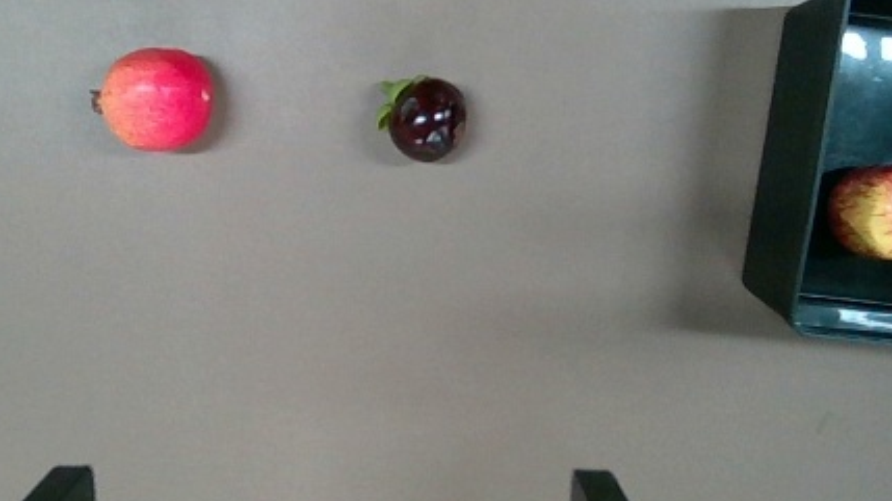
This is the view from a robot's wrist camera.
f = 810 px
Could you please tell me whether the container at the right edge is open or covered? It is open.
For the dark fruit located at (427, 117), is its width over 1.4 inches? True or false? True
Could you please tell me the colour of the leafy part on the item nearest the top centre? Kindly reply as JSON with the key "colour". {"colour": "green"}
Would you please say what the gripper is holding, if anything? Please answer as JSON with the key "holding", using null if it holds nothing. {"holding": null}
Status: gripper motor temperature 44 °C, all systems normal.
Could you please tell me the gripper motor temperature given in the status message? 44 °C
